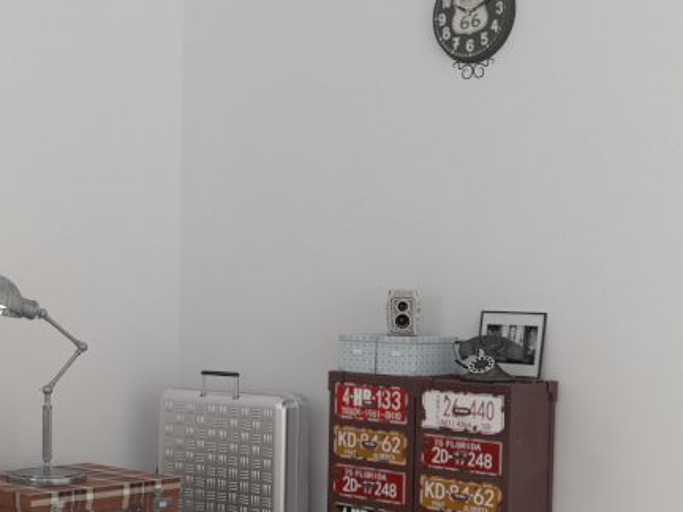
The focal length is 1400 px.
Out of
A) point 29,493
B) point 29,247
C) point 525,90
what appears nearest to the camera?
point 29,493

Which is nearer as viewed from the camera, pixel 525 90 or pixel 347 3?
pixel 525 90

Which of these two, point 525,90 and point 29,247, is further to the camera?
point 29,247

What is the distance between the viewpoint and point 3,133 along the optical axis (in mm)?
5119

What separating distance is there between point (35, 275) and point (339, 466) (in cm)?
138

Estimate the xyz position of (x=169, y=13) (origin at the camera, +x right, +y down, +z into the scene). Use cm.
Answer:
(-70, -98, 575)

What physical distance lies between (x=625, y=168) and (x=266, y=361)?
1.67 meters

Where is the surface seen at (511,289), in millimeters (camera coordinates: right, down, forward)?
(565, 116, 4735)

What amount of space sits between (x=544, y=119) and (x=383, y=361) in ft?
3.12

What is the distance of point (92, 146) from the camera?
17.8 feet

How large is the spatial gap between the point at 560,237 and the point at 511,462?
0.76 m

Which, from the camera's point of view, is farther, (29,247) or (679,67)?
(29,247)

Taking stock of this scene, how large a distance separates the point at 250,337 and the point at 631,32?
6.26 ft

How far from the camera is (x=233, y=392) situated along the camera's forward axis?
17.1ft

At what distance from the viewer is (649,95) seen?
4.43 m

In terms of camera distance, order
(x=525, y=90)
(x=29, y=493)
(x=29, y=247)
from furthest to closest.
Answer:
(x=29, y=247) > (x=525, y=90) > (x=29, y=493)

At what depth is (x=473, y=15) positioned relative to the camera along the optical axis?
4836 mm

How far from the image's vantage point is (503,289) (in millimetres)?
4753

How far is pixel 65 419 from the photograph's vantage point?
532 cm

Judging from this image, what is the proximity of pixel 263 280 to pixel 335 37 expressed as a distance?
0.97 m

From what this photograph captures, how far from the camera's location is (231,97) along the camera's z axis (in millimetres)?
5612

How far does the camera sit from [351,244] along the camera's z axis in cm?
519

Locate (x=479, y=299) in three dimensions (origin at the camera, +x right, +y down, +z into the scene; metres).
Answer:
(0.47, 0.15, 4.81)
